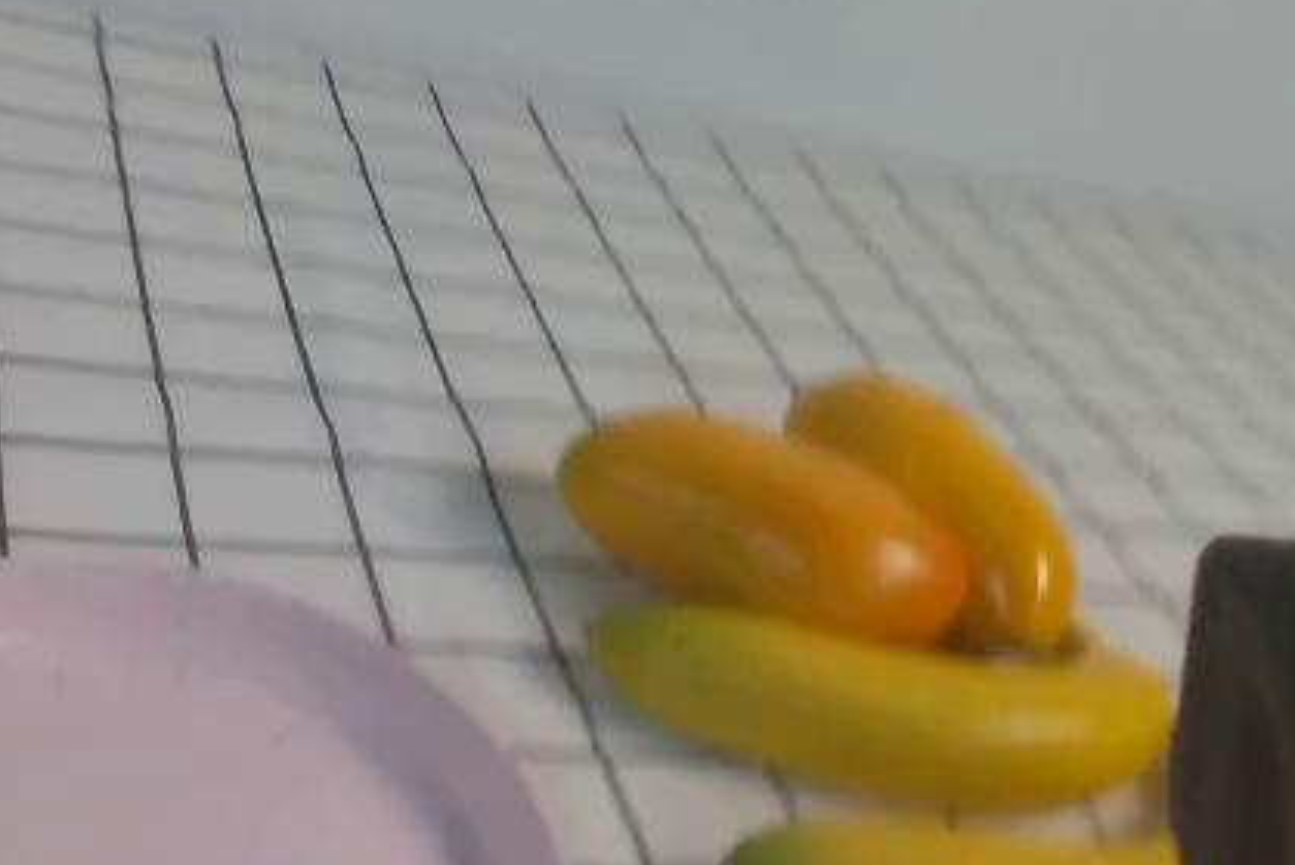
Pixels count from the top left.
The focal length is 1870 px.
For the pink plate located at [29, 782] to get to the fruit located at [738, 516], it must be dragged across the image to the right.
The pink plate located at [29, 782] is the target; the vertical direction the fruit located at [738, 516] needs to travel in the image is down.
